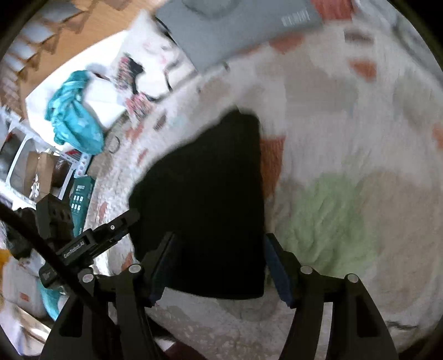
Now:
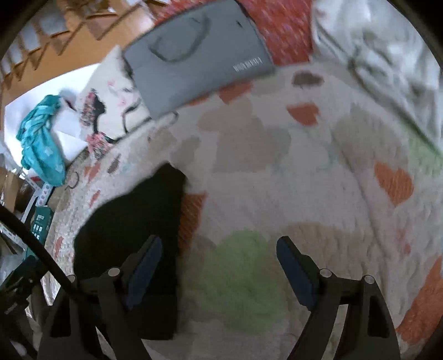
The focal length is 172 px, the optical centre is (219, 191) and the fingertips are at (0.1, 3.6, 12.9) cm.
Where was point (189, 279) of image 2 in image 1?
[279, 224]
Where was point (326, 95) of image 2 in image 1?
[380, 54]
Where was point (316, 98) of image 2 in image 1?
[371, 54]
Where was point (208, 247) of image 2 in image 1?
[295, 190]
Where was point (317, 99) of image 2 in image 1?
[372, 55]
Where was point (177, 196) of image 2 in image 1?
[253, 139]
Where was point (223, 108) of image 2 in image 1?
[279, 56]
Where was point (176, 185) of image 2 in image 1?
[250, 127]
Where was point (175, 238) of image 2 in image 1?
[258, 182]
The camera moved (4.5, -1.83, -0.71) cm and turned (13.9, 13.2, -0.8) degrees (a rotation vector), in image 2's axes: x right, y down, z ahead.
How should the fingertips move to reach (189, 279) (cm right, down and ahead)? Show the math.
In image 1: (279, 224)
Lens distortion: too large to triangulate
Estimated depth ≈ 14.6 cm
Right of the camera ≈ -2.8 cm
Down from the camera ≈ 8.4 cm
Offset = (right, down, depth) - fingertips = (-2.8, 8.4, 14.6) - (0.1, 3.6, 12.9) = (-2.9, 4.8, 1.7) cm
Would closing now pinch that exact spot? no
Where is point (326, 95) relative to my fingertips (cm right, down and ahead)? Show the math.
In image 1: (380, 54)
Lens distortion: too large to triangulate
Estimated depth ≈ 20.3 cm
Right of the camera ≈ 17.1 cm
Down from the camera ≈ -15.2 cm
Offset = (right, down, depth) - fingertips = (17.1, -15.2, 20.3) - (0.1, 3.6, 12.9) = (17.0, -18.8, 7.4) cm
Would closing now pinch that exact spot? no
